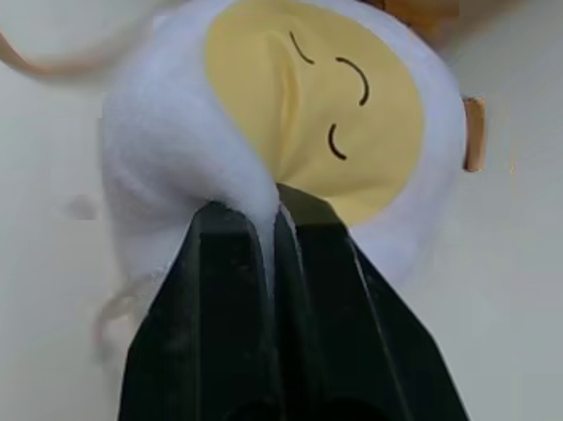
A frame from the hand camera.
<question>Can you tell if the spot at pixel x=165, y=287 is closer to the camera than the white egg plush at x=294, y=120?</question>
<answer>yep</answer>
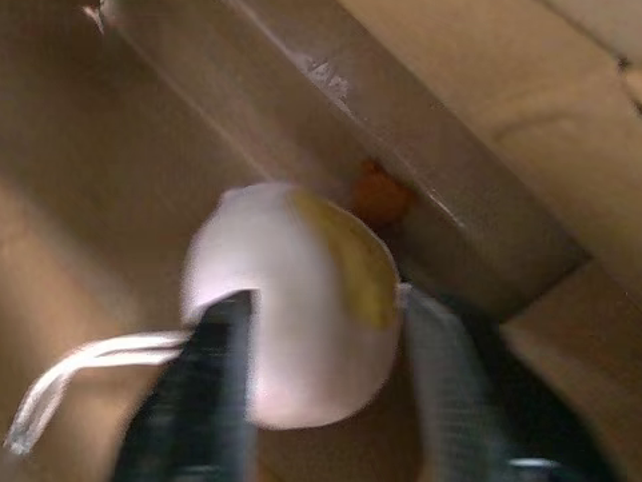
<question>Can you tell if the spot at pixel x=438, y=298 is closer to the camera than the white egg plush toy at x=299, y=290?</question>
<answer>yep</answer>
